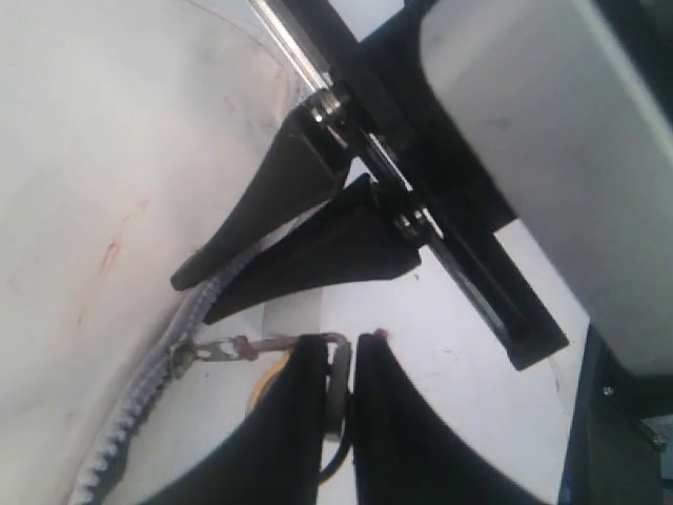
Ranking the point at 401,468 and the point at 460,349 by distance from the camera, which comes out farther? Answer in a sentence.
My answer is the point at 460,349.
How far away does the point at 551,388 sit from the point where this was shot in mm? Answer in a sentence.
It's 474 mm away.
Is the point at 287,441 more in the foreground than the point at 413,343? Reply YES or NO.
YES
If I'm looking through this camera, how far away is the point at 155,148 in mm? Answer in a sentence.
Its depth is about 342 mm.
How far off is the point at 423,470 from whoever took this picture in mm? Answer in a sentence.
I'd estimate 68 mm.
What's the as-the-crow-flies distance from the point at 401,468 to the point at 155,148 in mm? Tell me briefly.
Looks like 314 mm.
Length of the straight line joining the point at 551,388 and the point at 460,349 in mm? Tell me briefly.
approx 109 mm
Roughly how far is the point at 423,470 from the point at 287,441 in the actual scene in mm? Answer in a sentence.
I'd say 19 mm.
